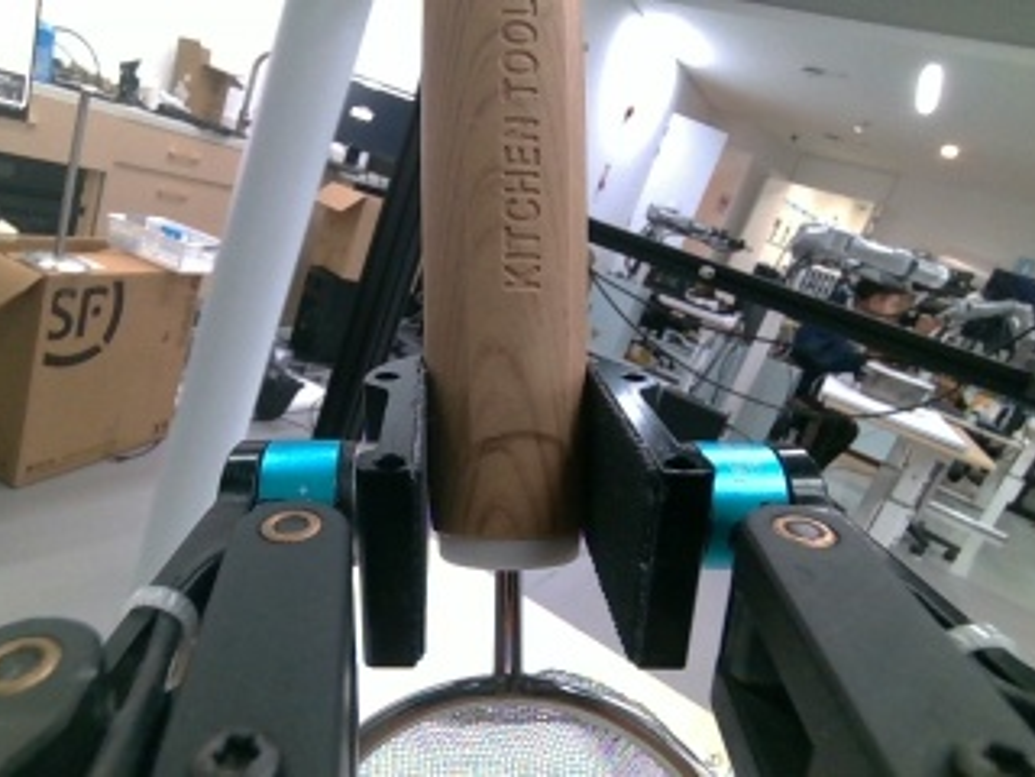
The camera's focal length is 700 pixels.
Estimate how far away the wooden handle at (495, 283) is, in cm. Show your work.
Actual span ≈ 2.3 cm
Edges: (423, 285), (582, 282)
Span in the image = √((582 - 423)² + (285 - 282)²) = 159 px
Depth = focal length × actual span / span in the image = 700 × 2.3 / 159 = 10.1 cm
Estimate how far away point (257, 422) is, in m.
2.389
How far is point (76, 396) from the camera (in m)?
1.682
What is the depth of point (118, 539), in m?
1.584
